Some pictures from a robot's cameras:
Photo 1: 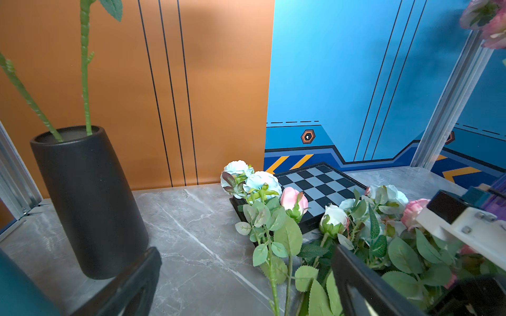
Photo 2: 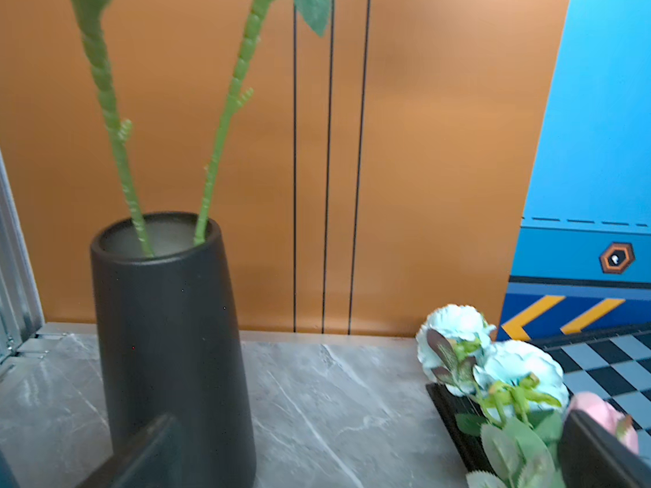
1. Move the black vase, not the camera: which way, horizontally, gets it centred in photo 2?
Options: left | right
right
